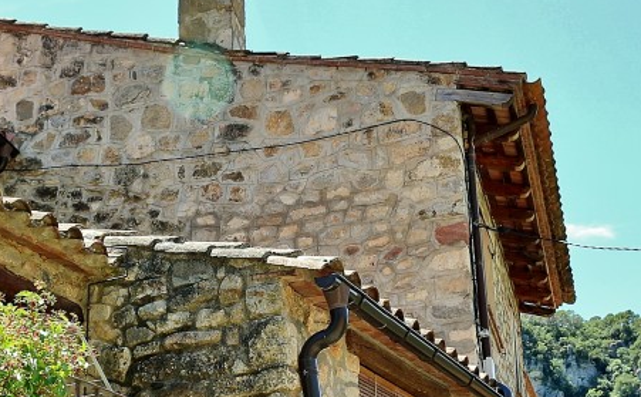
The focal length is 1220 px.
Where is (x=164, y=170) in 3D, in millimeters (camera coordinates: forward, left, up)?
(10527, 1350, 246)

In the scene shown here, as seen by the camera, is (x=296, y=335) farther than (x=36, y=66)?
No

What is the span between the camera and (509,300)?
40.6ft

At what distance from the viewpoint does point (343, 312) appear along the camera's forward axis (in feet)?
21.5

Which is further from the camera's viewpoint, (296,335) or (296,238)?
(296,238)

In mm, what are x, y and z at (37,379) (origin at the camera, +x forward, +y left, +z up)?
(4082, 964, -613)

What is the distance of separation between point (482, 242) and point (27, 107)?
13.7 ft

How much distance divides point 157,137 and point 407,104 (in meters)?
2.19

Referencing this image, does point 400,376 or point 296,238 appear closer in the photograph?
point 400,376

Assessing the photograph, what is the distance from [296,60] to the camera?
10486 mm

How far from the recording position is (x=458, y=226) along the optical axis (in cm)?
962

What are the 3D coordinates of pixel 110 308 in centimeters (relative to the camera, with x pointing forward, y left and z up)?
(720, 126, -65)

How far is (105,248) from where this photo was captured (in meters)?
7.04

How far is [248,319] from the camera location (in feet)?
22.3

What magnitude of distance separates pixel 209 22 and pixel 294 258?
192 inches

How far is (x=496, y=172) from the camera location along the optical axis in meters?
10.9

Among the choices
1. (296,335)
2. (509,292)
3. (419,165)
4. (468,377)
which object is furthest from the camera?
(509,292)

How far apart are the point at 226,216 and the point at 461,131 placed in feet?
6.76

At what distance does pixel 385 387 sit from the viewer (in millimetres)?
8166

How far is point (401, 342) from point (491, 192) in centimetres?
393

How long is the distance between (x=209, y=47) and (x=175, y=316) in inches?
168

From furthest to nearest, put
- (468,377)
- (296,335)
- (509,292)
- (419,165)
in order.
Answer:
(509,292) > (419,165) > (468,377) > (296,335)

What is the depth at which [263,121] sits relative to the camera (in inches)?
413
